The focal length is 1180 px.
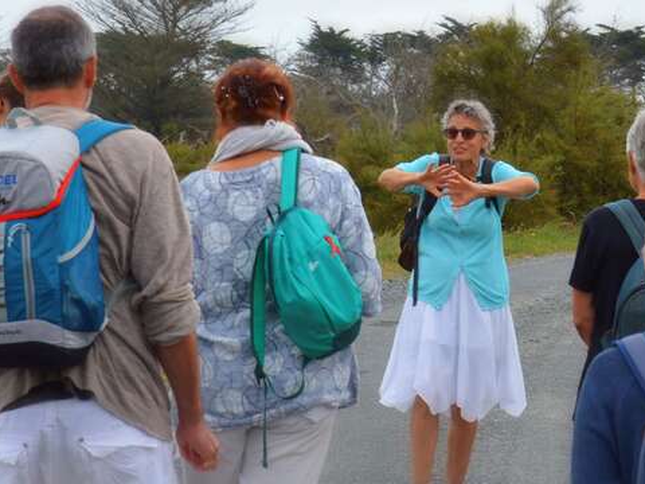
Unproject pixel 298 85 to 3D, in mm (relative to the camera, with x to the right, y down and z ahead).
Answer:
(-789, -5262, 39610)

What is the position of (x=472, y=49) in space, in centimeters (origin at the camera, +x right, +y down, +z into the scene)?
(362, -466, 2835)

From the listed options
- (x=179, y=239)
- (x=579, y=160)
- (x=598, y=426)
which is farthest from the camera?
(x=579, y=160)

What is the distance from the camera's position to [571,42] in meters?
28.4

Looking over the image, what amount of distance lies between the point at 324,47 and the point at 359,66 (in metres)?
4.13

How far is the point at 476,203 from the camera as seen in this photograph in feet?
18.4

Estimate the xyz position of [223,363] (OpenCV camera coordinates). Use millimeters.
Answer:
(-296, 364, 3539)

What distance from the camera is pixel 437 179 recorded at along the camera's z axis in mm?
5446

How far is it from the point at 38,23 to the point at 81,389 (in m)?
0.88

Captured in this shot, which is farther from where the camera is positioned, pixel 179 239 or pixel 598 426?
pixel 179 239

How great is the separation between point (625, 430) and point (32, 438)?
52.8 inches

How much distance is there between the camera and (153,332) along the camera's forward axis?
2.88m

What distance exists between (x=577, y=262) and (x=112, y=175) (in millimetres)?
1797

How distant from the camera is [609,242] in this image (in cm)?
380

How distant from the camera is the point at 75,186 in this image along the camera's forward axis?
2682 mm

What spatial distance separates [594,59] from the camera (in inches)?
1149

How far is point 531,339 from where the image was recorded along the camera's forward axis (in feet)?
34.9

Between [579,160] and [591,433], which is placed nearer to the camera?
[591,433]

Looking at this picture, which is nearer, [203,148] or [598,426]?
[598,426]

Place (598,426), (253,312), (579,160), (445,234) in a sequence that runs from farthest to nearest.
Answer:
(579,160) → (445,234) → (253,312) → (598,426)

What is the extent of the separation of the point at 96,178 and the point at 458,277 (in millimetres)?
3113

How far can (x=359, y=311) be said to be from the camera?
3.50 meters

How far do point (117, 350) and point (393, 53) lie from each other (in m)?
43.2
